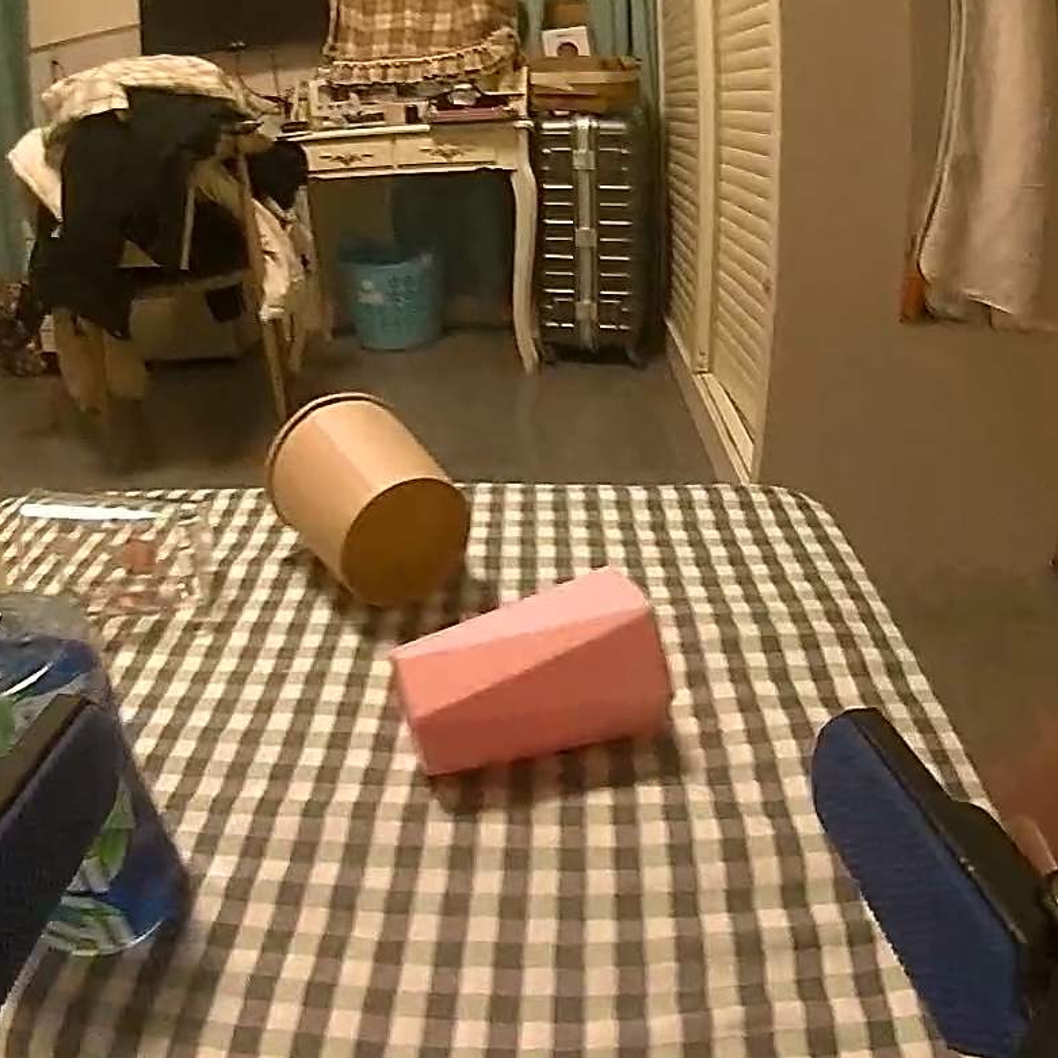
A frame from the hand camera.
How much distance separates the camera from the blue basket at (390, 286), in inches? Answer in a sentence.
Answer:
From where the picture was taken, the blue basket at (390, 286) is about 97.7 in away.
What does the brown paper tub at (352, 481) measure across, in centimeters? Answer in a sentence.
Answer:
The width across the brown paper tub at (352, 481) works out to 7.3 cm.
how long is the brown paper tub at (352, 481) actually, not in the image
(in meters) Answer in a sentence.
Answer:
End to end, the brown paper tub at (352, 481) spans about 0.117 m.
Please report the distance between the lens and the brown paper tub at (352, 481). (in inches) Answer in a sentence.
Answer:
The brown paper tub at (352, 481) lies at roughly 15.5 in from the camera.
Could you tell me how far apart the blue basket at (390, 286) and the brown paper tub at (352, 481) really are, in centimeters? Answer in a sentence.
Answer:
The segment joining the blue basket at (390, 286) and the brown paper tub at (352, 481) has a length of 216.7 cm.
